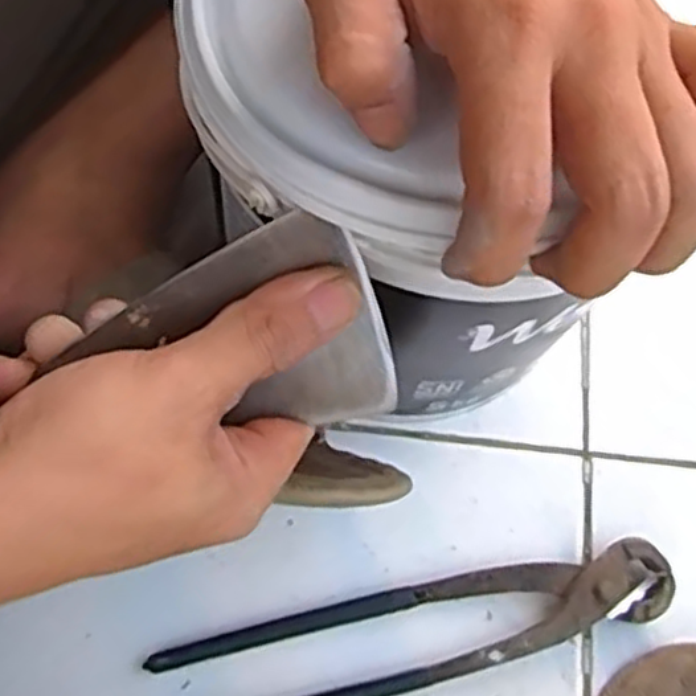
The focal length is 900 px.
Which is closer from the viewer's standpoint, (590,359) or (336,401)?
(336,401)

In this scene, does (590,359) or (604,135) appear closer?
(604,135)

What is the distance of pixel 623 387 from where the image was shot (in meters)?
0.438

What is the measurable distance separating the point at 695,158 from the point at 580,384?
24.0 centimetres

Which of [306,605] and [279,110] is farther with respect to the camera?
[306,605]

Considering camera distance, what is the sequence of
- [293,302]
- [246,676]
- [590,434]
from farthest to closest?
[590,434] > [246,676] > [293,302]

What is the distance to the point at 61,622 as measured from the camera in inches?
15.35

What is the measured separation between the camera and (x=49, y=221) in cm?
36.9

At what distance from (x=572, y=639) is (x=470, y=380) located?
127 millimetres

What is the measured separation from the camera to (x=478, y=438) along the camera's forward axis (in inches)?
16.78

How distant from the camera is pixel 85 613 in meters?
0.392

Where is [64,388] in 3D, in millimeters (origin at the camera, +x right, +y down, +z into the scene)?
(-68, 10, 215)

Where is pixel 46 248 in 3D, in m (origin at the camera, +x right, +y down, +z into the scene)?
(-0.123, -0.041, 0.363)

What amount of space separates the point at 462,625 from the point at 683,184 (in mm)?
245

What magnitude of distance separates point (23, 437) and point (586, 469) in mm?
287

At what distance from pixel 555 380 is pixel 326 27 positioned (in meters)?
0.265

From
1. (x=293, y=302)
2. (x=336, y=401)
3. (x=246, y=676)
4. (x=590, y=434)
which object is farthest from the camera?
(x=590, y=434)

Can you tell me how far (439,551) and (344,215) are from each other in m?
0.213

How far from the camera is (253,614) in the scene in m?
0.394

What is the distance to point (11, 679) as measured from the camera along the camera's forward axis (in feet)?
1.253

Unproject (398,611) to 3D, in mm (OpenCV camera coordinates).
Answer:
(22, 114, 395)

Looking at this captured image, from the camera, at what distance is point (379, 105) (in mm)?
225

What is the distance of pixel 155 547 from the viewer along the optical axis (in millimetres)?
231
